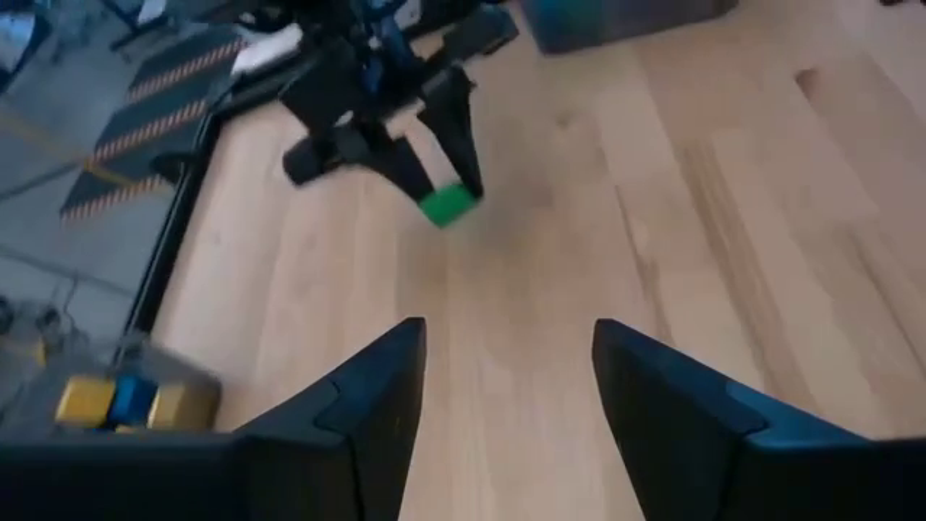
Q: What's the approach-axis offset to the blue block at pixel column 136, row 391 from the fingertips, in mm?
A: Roughly 255 millimeters.
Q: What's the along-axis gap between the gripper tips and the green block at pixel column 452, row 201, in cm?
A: Roughly 22.5 centimeters.
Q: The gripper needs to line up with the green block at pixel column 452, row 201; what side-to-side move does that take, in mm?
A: 21 millimeters left.
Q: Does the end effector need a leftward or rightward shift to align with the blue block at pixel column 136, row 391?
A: Left.
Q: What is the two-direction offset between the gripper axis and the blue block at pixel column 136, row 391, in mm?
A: 307 millimeters left, then 193 millimeters down.
